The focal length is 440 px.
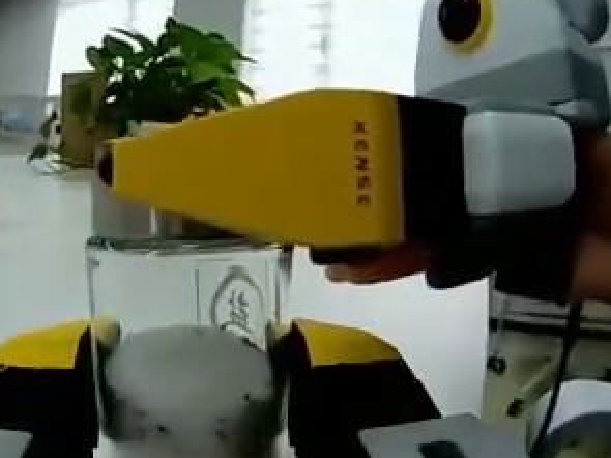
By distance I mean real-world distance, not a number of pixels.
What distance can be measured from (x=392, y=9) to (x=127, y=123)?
1.870 m

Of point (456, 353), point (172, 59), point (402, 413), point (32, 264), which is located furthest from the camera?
point (172, 59)

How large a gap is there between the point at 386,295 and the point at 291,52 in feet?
7.872

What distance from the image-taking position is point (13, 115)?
2.215 metres

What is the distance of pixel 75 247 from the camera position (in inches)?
14.56

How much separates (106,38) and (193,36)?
19.8cm

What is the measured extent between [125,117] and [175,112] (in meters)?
0.108

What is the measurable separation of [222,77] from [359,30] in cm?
171.3

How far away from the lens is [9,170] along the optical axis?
0.763 meters

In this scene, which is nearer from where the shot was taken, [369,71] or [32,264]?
[32,264]

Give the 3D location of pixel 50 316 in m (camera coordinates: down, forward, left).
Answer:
(0.060, 0.228, 0.148)

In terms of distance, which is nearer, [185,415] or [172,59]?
[185,415]

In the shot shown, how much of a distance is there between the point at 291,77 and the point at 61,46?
2621 mm

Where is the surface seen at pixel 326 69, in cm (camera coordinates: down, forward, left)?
(-90.7, 240.7, -14.2)

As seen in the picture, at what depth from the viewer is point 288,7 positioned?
7.984ft

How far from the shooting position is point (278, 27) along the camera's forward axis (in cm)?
249.2

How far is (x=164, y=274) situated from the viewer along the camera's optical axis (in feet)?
0.254

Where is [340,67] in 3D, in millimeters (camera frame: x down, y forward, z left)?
(-901, 2366, -225)

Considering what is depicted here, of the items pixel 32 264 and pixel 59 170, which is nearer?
pixel 32 264

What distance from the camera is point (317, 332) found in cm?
10.5

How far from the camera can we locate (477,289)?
1.253 ft

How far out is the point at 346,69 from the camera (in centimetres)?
235.1

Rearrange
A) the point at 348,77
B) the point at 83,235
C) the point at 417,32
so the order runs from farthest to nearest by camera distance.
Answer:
1. the point at 348,77
2. the point at 417,32
3. the point at 83,235
